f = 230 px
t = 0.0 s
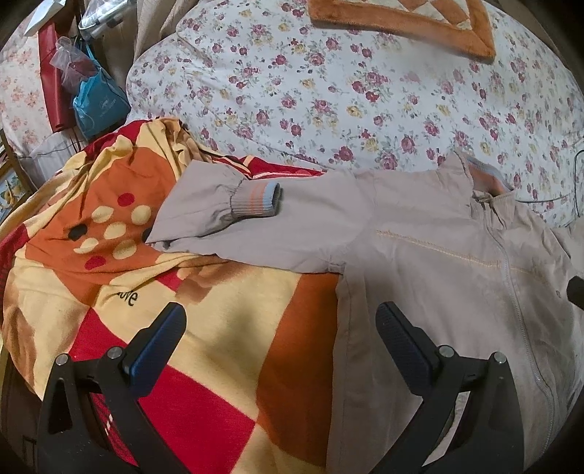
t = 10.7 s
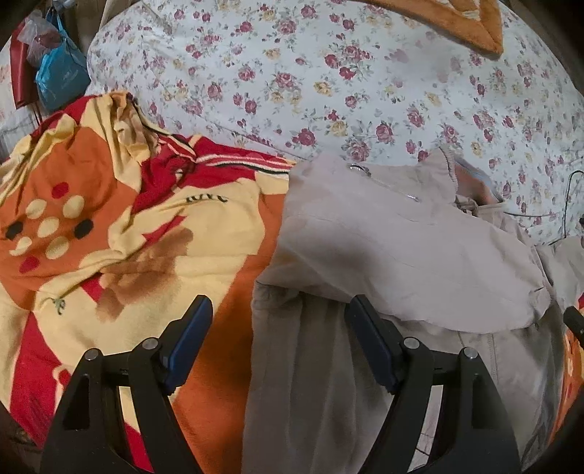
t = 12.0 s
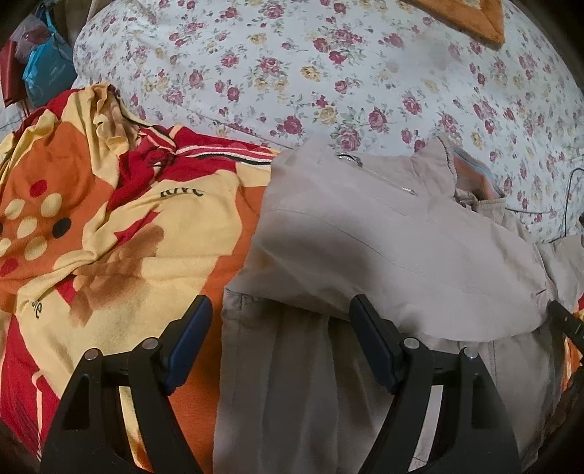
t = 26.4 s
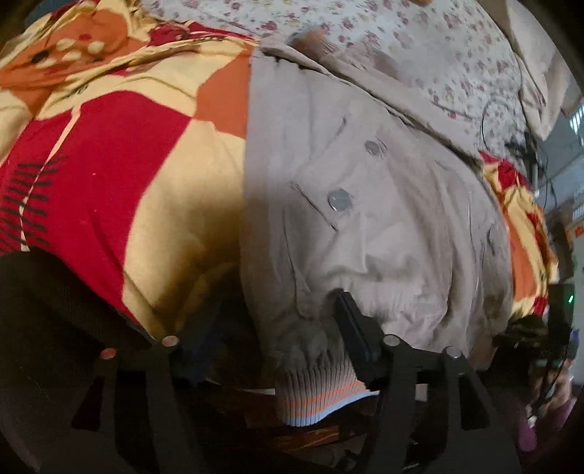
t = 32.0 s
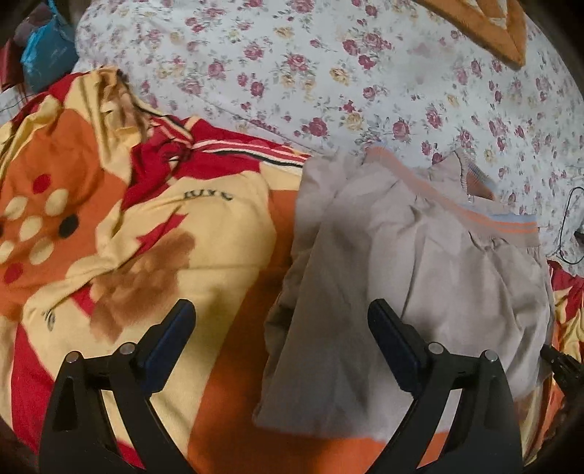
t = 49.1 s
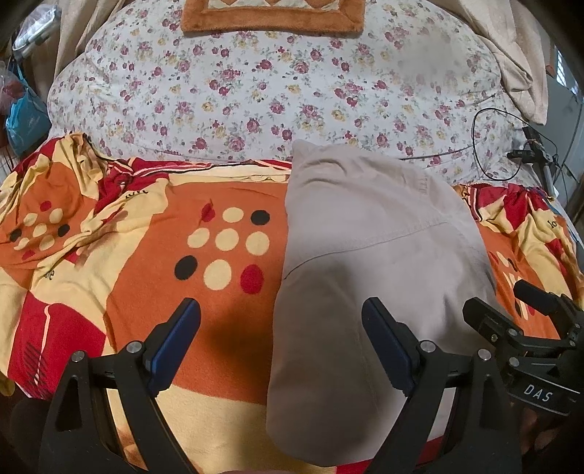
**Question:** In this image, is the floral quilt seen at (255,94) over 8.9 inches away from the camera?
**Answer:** yes

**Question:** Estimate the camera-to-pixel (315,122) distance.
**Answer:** about 15.4 inches

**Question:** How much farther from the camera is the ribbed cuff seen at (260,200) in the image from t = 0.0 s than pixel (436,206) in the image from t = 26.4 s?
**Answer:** 3.6 inches

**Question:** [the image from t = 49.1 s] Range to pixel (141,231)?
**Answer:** about 10.6 inches

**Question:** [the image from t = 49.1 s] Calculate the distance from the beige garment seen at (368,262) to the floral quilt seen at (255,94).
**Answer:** about 15.3 inches

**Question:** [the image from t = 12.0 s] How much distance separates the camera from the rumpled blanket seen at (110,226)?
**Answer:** about 7.0 inches

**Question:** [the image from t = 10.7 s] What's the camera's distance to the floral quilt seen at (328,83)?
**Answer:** about 10.2 inches

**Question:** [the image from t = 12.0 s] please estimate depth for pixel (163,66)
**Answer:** about 9.7 inches

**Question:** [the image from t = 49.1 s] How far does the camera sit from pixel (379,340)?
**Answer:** about 3.4 inches

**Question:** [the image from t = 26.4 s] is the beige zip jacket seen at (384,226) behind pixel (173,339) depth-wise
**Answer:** yes

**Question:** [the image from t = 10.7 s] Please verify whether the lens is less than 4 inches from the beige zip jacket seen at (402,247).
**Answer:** no

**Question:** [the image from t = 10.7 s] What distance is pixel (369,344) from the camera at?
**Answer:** about 3.2 inches

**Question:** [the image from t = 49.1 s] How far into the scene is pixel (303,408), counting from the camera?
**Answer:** about 4.1 inches

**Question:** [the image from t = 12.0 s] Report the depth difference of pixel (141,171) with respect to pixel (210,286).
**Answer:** about 3.9 inches

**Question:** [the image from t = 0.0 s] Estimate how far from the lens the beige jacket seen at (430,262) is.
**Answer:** about 7.1 inches

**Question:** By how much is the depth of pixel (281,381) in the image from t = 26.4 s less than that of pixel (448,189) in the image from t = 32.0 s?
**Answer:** 5.1 inches

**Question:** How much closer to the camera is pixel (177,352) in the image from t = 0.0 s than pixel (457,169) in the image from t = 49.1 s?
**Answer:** 10.2 inches

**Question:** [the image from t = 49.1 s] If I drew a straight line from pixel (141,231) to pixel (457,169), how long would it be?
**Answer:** about 26.3 inches

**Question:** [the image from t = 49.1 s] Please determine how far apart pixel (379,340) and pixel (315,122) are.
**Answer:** about 16.1 inches

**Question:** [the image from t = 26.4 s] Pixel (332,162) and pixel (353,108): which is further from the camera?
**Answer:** pixel (353,108)

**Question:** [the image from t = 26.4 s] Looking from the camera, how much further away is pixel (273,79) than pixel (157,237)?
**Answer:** about 3.0 inches

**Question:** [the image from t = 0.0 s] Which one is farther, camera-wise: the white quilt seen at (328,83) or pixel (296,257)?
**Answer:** the white quilt seen at (328,83)

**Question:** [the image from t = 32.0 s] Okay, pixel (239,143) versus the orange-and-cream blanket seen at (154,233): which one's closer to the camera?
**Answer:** the orange-and-cream blanket seen at (154,233)

